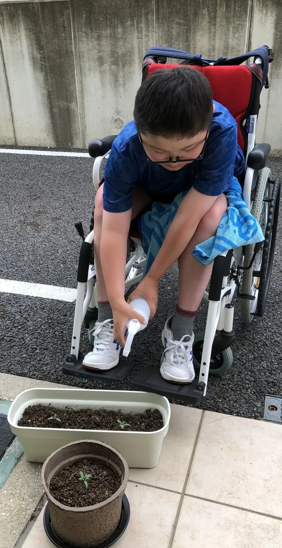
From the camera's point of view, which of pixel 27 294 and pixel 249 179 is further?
pixel 27 294

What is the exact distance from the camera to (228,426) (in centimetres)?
132

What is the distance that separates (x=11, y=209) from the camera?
3.01 meters

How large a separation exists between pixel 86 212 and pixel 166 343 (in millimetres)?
1759

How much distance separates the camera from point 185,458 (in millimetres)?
1217

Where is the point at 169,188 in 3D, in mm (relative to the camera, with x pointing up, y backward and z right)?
(259, -1294, 85)

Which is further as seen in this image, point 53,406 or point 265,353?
point 265,353

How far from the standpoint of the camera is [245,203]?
127 cm

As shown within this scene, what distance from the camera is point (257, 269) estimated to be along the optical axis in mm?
1777

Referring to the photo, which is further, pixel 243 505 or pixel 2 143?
pixel 2 143

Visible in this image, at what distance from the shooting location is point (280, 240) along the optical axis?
251cm

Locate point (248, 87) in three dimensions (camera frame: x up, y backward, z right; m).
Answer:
(0.59, -1.36, 0.34)

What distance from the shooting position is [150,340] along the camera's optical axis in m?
1.71

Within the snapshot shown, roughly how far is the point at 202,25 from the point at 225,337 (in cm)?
338

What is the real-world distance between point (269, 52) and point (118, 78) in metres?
3.02

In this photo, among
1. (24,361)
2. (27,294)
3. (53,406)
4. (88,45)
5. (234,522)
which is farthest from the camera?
(88,45)

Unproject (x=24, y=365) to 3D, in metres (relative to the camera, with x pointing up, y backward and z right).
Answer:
(-0.34, -1.57, -0.43)

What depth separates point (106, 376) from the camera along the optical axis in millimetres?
1253

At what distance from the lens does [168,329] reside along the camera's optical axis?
1349mm

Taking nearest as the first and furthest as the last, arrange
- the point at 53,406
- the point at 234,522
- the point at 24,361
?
the point at 234,522, the point at 53,406, the point at 24,361

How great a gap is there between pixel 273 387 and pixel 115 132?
352 cm

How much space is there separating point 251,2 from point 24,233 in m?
2.76

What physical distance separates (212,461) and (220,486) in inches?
3.1
